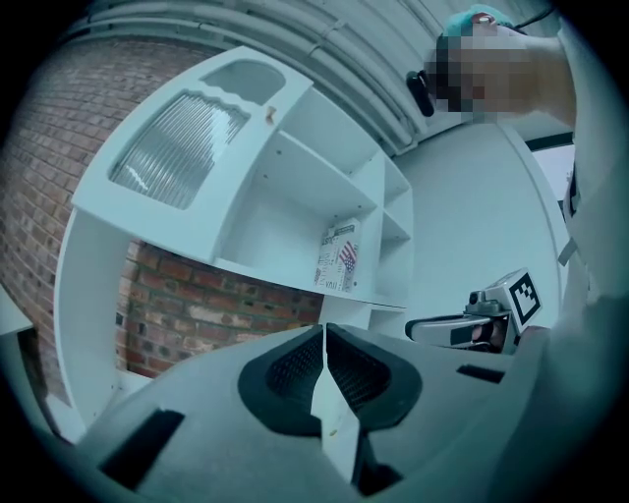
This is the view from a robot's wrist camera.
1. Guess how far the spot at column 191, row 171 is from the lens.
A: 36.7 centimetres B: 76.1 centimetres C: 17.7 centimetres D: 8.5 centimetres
C
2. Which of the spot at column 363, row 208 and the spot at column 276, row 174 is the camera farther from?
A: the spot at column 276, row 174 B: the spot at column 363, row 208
B
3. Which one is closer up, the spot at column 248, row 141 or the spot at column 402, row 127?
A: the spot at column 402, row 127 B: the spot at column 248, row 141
B
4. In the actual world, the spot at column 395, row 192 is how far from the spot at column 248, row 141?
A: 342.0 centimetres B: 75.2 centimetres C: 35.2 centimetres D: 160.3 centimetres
B
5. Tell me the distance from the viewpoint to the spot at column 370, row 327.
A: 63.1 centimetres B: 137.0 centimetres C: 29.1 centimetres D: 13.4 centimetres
A
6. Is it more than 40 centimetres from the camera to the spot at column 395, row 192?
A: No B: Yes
B
